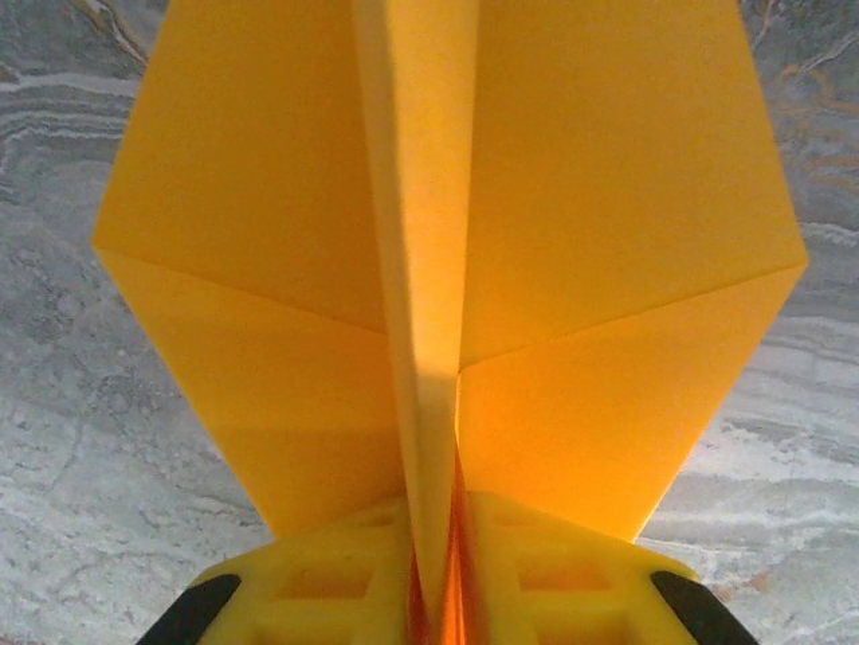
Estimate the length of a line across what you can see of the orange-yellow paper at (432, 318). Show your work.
Physical size ≈ 10.2 cm
Endpoints: (138, 318), (772, 318)
Size in pixels = 772 - 138 = 634 px
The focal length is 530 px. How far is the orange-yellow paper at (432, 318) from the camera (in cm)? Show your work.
Depth = focal length × physical size / size in pixels = 530 × 10.2 / 634 = 8.5 cm
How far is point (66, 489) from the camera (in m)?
0.10
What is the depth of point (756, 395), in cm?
9.6
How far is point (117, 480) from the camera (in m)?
0.10
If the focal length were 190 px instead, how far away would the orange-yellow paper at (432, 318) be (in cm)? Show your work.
Depth = focal length × physical size / size in pixels = 190 × 10.2 / 634 = 3.1 cm
